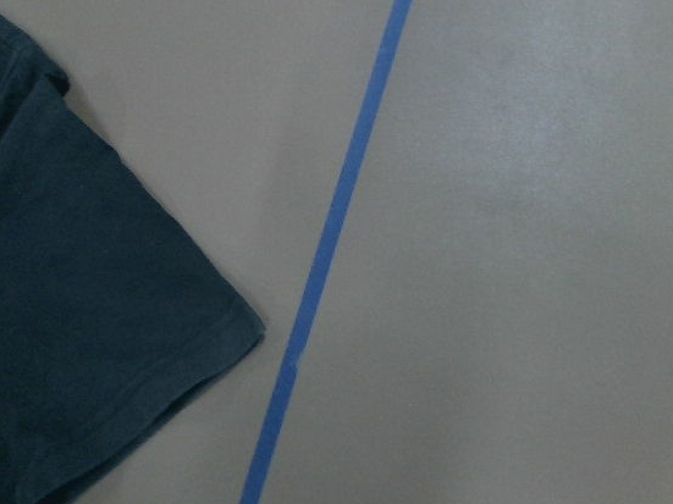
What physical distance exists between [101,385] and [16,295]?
7.4cm

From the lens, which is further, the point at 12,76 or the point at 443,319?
the point at 12,76

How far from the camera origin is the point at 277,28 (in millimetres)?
340

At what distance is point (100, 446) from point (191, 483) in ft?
0.173

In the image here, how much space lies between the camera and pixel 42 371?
0.316 meters

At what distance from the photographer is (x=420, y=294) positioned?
0.985 feet

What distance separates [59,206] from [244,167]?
4.37 inches

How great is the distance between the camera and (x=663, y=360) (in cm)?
28.0

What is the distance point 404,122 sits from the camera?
31.8 cm

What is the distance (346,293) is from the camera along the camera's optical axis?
1.003 feet

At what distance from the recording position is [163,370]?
1.001 feet

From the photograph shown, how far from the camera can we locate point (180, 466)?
0.986ft

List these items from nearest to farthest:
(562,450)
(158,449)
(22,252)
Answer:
1. (562,450)
2. (158,449)
3. (22,252)

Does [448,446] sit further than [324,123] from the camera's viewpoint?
No

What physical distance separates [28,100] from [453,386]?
0.291 meters

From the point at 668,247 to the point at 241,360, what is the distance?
9.16 inches

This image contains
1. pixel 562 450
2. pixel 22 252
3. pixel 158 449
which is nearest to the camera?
pixel 562 450

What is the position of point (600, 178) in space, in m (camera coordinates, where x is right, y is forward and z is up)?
(0.142, 0.299, 0.039)

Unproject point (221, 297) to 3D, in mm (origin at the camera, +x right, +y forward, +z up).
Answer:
(-62, 309, -25)

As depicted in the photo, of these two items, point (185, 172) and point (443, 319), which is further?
point (185, 172)

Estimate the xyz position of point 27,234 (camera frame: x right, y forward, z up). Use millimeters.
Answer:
(-179, 332, 10)

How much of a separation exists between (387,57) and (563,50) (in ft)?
0.325

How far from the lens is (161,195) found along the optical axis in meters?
0.331
